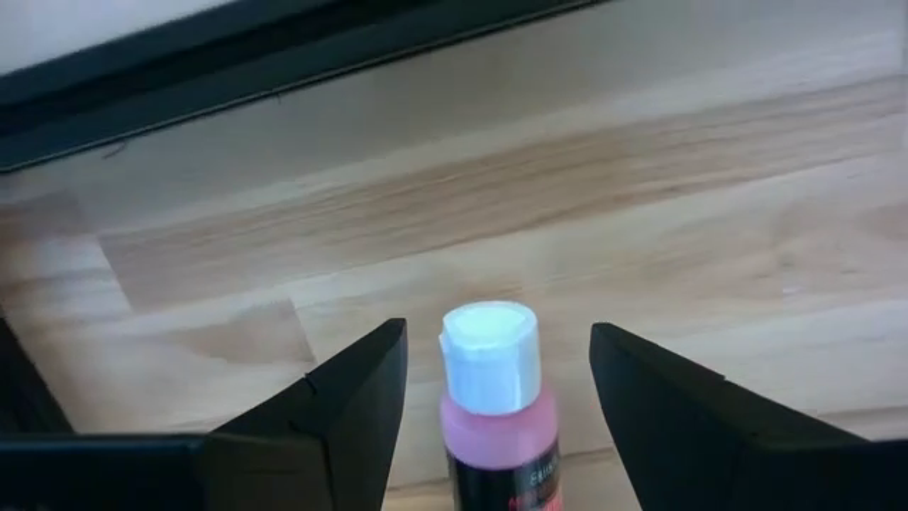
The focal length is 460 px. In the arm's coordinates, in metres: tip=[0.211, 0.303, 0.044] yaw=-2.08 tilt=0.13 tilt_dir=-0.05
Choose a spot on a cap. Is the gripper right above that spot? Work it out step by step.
Cap: at (491, 354)
Where the gripper would land: (499, 324)
Error right in the picture ≈ -0.002 m
Error up in the picture ≈ -0.006 m
Picture right, in the arm's axes = (cos(yaw), sin(yaw)) = (cos(-2.08), sin(-2.08)) = (-0.487, -0.873)
Picture up, in the arm's axes = (-sin(yaw), cos(yaw)) = (0.873, -0.487)
Move = error right × picture right + error up × picture up = -0.002 × (-0.487, -0.873) + (-0.006) × (0.873, -0.487) = (-0.004, 0.005) m
New position = tip + move = (0.211, 0.303) + (-0.004, 0.005) = (0.207, 0.308) m
Length of the move = √((-0.004)² + 0.005²) = 0.006 m
Lined up (within 0.02 m)? 0.006 < 0.02, so yes
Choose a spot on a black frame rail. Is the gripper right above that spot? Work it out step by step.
Black frame rail: at (284, 57)
Where the gripper would land: (499, 324)
Error right in the picture ≈ -0.050 m
Error up in the picture ≈ 0.065 m
Picture right, in the arm's axes = (cos(yaw), sin(yaw)) = (cos(-2.08), sin(-2.08)) = (-0.487, -0.873)
Picture up, in the arm's axes = (-sin(yaw), cos(yaw)) = (0.873, -0.487)
Move = error right × picture right + error up × picture up = -0.050 × (-0.487, -0.873) + 0.065 × (0.873, -0.487) = (0.081, 0.012) m
New position = tip + move = (0.211, 0.303) + (0.081, 0.012) = (0.292, 0.315) m
Length of the move = √(0.081² + 0.012²) = 0.082 m
Lined up (within 0.02 m)? 0.082 ≥ 0.02, so no
